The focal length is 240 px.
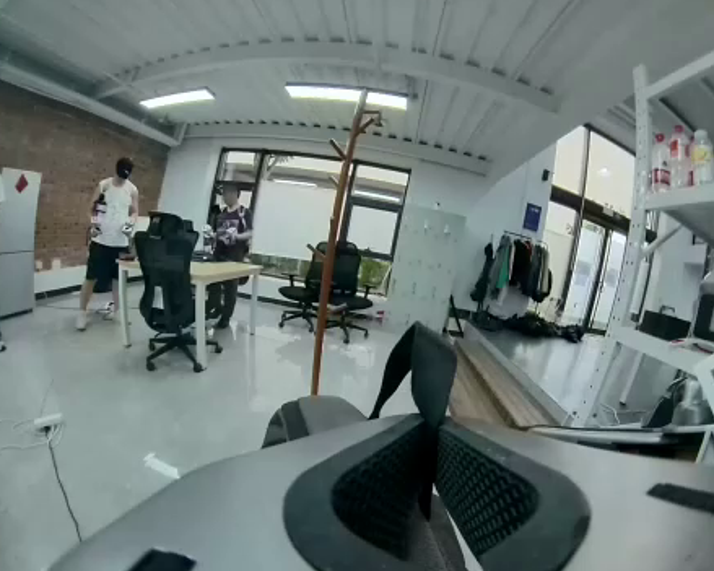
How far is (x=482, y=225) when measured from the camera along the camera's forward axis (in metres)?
3.488

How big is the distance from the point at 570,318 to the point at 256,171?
6.571 meters

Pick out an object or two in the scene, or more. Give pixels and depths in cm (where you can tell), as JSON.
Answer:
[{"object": "black backpack strap", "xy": [415, 373]}, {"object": "thin pole", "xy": [327, 275], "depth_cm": 96.1}]

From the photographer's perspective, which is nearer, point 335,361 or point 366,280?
point 335,361

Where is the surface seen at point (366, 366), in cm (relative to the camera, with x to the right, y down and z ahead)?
(7.5, 78.6, 231.8)

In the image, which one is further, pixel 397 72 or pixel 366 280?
pixel 366 280

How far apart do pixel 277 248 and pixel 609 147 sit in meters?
6.933

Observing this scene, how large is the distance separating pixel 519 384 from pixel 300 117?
175.05 inches

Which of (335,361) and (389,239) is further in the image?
(389,239)

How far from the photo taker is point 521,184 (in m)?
3.294

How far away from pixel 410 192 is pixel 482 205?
1.167 m

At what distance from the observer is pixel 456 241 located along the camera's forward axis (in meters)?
3.192

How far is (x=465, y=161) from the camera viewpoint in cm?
335.1

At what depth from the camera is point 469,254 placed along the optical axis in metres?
3.571

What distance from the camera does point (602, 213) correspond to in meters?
3.233

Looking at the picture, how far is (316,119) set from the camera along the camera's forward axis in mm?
3403

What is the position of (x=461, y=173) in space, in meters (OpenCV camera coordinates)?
(1.571, -1.827, 3.474)

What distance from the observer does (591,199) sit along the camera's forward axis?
3.248 metres
